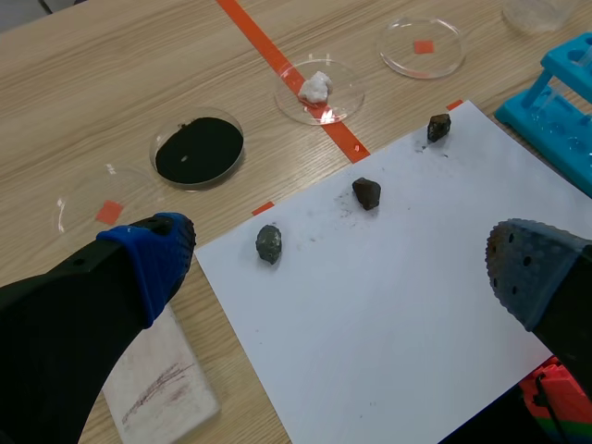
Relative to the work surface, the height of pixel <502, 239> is 0.18 m.
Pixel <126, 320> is 0.19 m above the work surface.
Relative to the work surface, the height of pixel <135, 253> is 0.20 m.
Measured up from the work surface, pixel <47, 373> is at 0.21 m.
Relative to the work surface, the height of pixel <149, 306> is 0.18 m.
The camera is 0.28 m above the work surface.
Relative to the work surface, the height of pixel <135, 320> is 0.18 m.
